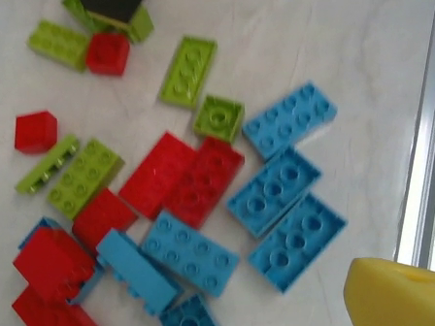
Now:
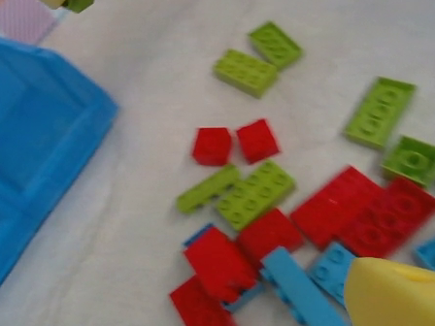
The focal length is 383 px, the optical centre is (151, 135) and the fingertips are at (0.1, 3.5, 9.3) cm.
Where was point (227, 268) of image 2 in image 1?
[60, 268]
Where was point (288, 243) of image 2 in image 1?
[120, 222]
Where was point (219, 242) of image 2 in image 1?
[47, 243]
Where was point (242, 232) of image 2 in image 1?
[75, 220]
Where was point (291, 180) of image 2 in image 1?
[116, 157]
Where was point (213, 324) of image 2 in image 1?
[59, 322]
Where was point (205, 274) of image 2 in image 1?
[37, 281]
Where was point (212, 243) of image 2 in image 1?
[41, 247]
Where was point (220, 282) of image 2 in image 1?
[55, 285]
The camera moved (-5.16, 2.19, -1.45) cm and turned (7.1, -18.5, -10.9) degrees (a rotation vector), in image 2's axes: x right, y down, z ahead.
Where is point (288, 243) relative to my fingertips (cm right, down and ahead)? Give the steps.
Match in image 1: (120, 222)
Lens distortion: small
With the camera's turn undone = (120, 222) rotated by (-7.1, 18.5, 10.9) degrees = (224, 280)
Disparity in x = 224 − 288 = -64 px
Pixels from centre = 224 − 151 = 73 px
Depth = (focal length × move right − pixels from centre × move ahead) ÷ disparity = (383 × (-5.16) − 73 × (-1.45)) ÷ (-64) = (-1976.28 − (-105.85)) ÷ (-64) = -1870.43 ÷ (-64) = 29.2 cm
Right of the camera = (x − centre x) × depth ÷ focal length = (288 − 151) × 29.2 ÷ 383 = 10.4 cm
Down from the camera = (y − centre y) × depth ÷ focal length = (243 − 135) × 29.2 ÷ 383 = 8.2 cm
Offset = (right, down, depth) − fingertips = (10.4, 8.2, 29.2) − (0.1, 3.5, 9.3) = (10.3, 4.7, 19.9) cm
Would closing now pinch that exact spot? no
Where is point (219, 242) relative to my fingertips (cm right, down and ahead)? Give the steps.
Match in image 1: (47, 243)
Lens distortion: small
With the camera's turn undone = (47, 243) rotated by (-7.1, 18.5, 10.9) degrees = (148, 280)
Disparity in x = 148 − 219 = -71 px
Pixels from centre = 148 − 151 = -3 px
Depth = (focal length × move right − pixels from centre × move ahead) ÷ disparity = (383 × (-5.16) − (-3) × (-1.45)) ÷ (-71) = (-1976.28 − 4.35) ÷ (-71) = -1980.63 ÷ (-71) = 27.9 cm
Right of the camera = (x − centre x) × depth ÷ focal length = (219 − 151) × 27.9 ÷ 383 = 5.0 cm
Down from the camera = (y − centre y) × depth ÷ focal length = (242 − 135) × 27.9 ÷ 383 = 7.8 cm
Offset = (right, down, depth) − fingertips = (5.0, 7.8, 27.9) − (0.1, 3.5, 9.3) = (4.9, 4.3, 18.6) cm
Would closing now pinch that exact spot? no
